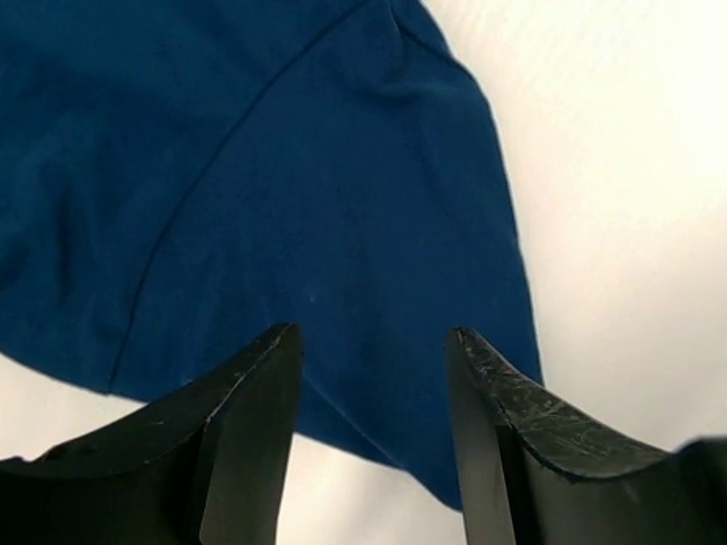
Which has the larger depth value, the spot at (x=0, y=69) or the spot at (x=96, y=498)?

the spot at (x=0, y=69)

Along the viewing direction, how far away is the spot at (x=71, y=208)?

23.7 centimeters

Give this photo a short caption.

Gripper above blue fabric on a pale surface

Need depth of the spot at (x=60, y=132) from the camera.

23.1 centimeters

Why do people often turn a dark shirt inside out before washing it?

It helps protect the outer side from fading and rubbing.

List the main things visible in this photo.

Blue cloth, two dark gripper fingers, pale surface

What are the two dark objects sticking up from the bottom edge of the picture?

Gripper fingers

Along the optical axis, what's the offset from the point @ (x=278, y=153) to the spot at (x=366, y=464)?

4.1 centimeters

